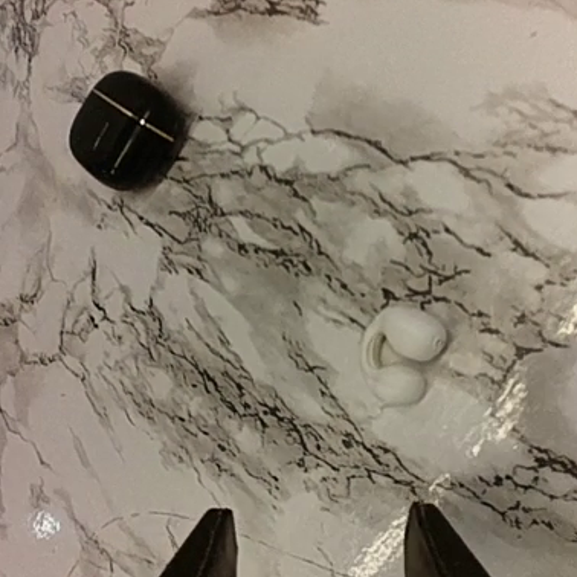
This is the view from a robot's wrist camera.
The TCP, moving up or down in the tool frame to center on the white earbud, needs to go 0.5 cm up.
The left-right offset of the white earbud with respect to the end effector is 2.3 cm right.
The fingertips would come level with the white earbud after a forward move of 6.0 cm.
